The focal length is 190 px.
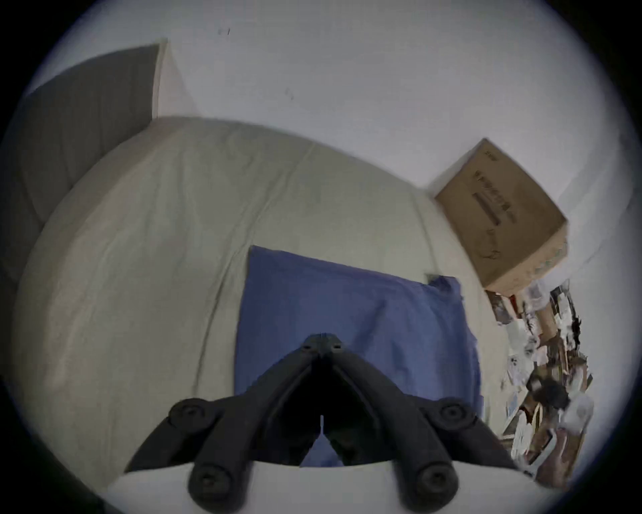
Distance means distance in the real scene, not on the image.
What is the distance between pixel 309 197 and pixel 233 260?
0.804 ft

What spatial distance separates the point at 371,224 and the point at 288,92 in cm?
59.2

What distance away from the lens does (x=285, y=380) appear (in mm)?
66

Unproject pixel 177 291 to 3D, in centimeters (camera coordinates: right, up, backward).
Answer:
(-20.1, -4.7, -21.4)

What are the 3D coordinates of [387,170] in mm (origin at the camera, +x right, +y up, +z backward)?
(320, 427, -829)

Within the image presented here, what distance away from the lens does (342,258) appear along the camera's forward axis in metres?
0.369

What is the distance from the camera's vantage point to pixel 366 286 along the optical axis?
0.352 meters

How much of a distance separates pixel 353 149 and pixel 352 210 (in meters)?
0.450

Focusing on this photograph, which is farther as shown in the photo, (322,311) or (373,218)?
(373,218)

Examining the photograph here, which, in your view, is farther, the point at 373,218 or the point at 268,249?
the point at 373,218

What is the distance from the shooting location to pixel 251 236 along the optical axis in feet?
1.034

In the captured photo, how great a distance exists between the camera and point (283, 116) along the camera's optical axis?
24.03 inches

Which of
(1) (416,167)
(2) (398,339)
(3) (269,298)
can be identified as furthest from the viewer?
(1) (416,167)

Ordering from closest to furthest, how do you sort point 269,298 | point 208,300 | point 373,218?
point 208,300 < point 269,298 < point 373,218

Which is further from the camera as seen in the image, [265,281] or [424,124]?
[424,124]

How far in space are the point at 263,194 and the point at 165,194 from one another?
0.214 meters

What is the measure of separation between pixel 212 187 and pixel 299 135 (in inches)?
19.87

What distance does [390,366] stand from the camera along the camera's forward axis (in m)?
0.274

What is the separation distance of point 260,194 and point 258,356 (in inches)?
12.43

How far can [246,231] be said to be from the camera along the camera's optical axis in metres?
0.317

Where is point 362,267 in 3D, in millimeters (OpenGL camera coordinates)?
(83, -19, -377)

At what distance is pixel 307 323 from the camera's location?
0.269 meters

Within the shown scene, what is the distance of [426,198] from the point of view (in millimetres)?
853
